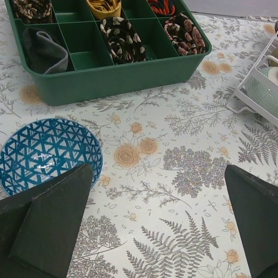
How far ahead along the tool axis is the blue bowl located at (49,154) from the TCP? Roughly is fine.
108 mm
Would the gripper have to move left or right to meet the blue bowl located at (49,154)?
Left
